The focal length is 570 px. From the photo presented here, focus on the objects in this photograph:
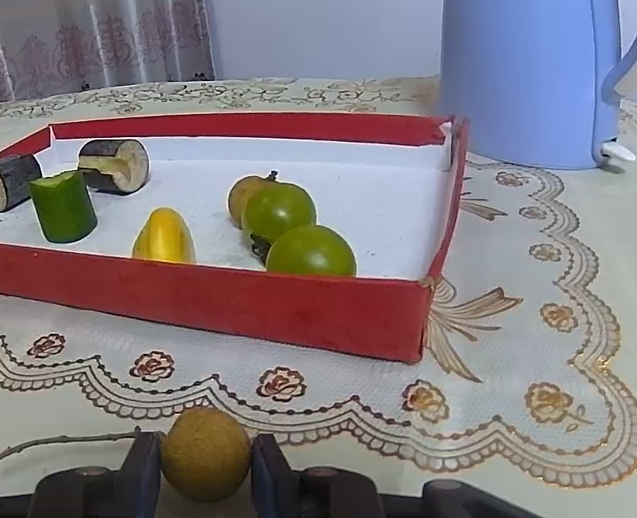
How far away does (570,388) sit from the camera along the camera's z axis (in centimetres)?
19.5

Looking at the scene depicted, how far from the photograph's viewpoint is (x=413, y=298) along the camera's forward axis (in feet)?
0.625

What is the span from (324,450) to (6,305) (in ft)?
0.578

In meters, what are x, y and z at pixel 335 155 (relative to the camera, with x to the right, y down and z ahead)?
(0.012, -0.067, 0.367)

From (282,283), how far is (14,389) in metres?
0.115

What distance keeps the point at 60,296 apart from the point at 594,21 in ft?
1.224

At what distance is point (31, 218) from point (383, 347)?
0.253 m

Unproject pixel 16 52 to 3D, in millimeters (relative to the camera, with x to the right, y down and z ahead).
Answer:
(-591, -438, 991)

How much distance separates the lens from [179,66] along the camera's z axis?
137.8 centimetres

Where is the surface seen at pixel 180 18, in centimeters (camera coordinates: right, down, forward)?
(-32.5, -61.8, 132.9)

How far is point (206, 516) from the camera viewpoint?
150 millimetres

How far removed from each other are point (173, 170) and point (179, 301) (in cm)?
18.8

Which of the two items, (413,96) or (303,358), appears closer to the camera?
(303,358)

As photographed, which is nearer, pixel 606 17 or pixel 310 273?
pixel 310 273

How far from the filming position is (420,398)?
193 millimetres

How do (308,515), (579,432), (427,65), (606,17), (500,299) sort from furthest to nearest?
(427,65)
(606,17)
(500,299)
(579,432)
(308,515)

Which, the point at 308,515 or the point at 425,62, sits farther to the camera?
the point at 425,62

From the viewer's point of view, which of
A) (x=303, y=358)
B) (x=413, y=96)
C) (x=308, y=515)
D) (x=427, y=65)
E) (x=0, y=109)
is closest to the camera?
(x=308, y=515)

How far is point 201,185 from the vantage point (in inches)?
14.00

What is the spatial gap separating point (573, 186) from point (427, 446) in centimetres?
25.2

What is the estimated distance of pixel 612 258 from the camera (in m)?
0.273

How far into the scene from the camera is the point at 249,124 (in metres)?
0.379

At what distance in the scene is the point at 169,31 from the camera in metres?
1.325
